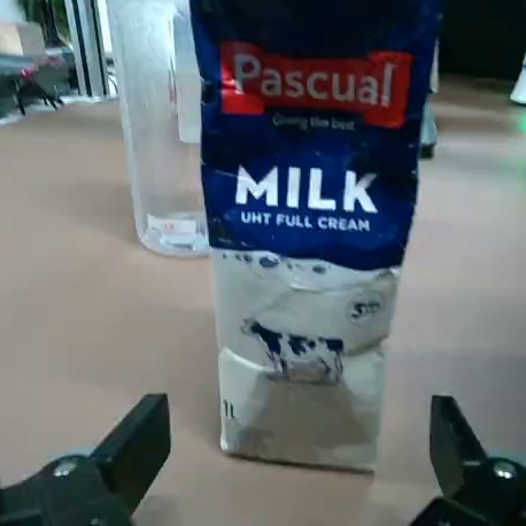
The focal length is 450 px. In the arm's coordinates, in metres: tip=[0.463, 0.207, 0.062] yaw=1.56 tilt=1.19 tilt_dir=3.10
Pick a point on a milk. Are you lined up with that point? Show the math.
Milk: pixel (311, 229)
Spot straight below the gripper: (297, 507)
Error right in the picture ~ 0.000 m
Error up in the picture ~ 0.018 m
Picture right, in the arm's axes = (cos(yaw), sin(yaw)) = (cos(1.56), sin(1.56)) = (0.011, 1.000)
Picture up, in the arm's axes = (-sin(yaw), cos(yaw)) = (-1.000, 0.011)
Move = error right * picture right + error up * picture up = 0.000 * (0.011, 1.000) + 0.018 * (-1.000, 0.011) = (-0.018, 0.000) m
New position = tip + move = (0.463, 0.207) + (-0.018, 0.000) = (0.445, 0.207) m
Distance to move = sqrt((-0.018)**2 + 0.000**2) = 0.018 m
Lined up (within 0.02 m)? 0.018 < 0.02, so yes
